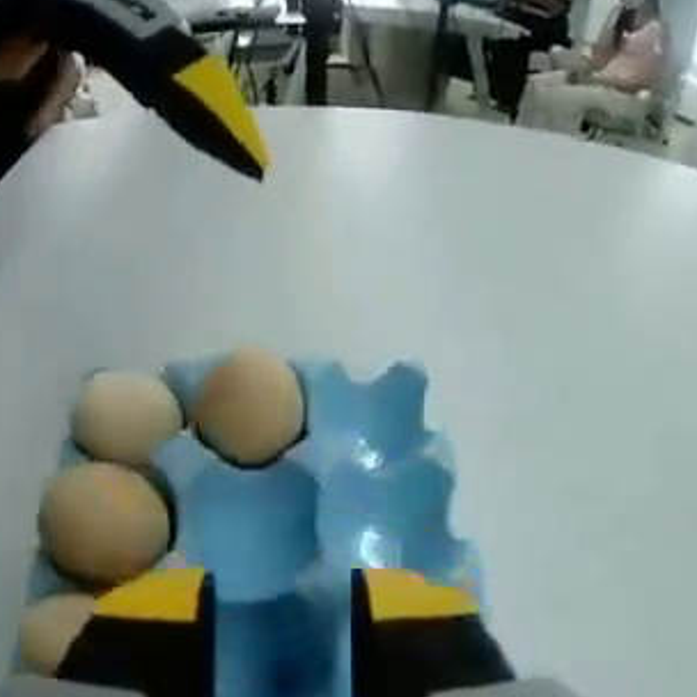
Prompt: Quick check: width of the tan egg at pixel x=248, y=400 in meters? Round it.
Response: Somewhere near 0.04m.

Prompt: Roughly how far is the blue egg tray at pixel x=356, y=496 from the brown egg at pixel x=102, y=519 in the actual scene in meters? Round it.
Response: My estimate is 0.09m.

